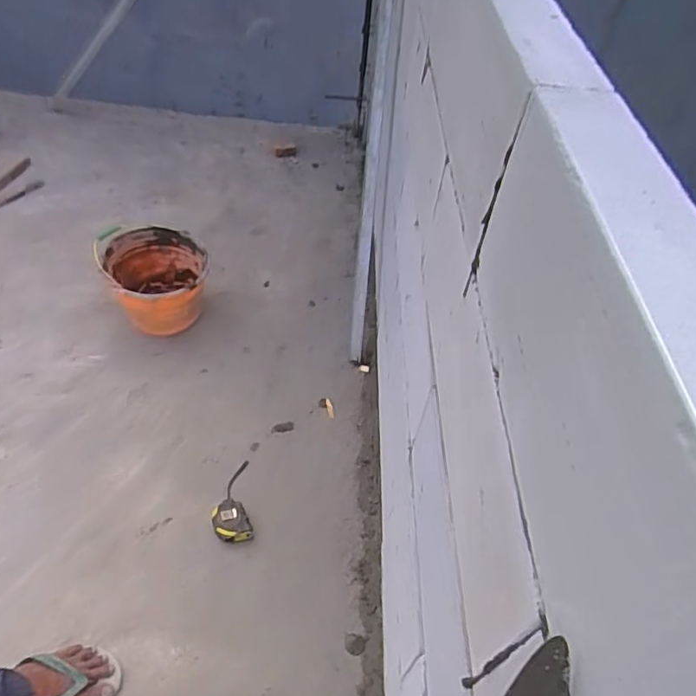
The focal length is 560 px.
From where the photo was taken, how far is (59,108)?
215.7cm

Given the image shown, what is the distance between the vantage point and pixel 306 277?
173.7 centimetres

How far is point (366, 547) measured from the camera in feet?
4.039

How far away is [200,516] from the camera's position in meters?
1.246

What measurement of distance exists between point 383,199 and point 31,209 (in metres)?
1.207

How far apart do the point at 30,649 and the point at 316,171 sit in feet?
5.390

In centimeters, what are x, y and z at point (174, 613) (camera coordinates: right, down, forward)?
(-35.0, 53.4, 112.5)

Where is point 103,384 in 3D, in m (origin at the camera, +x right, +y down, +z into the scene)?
(-0.631, 0.095, 1.436)

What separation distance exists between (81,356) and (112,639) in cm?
71.9

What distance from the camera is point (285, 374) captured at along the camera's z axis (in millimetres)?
1525

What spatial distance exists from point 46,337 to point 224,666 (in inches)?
38.22

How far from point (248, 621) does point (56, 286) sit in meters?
1.105

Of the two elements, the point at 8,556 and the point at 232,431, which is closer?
the point at 8,556

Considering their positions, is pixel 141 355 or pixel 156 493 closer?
pixel 156 493

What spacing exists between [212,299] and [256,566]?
0.796m

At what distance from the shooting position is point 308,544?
122.7cm

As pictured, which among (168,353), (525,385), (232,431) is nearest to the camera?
(525,385)

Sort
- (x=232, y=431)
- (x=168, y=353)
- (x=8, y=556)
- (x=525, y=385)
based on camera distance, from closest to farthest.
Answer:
(x=525, y=385), (x=8, y=556), (x=232, y=431), (x=168, y=353)

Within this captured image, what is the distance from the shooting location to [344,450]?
1382 mm

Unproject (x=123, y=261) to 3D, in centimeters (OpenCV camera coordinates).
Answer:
(-62.8, -24.4, 155.4)

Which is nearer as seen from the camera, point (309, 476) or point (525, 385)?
point (525, 385)

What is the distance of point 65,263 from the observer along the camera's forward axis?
1677 millimetres

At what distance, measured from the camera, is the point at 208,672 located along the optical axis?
1.058 meters
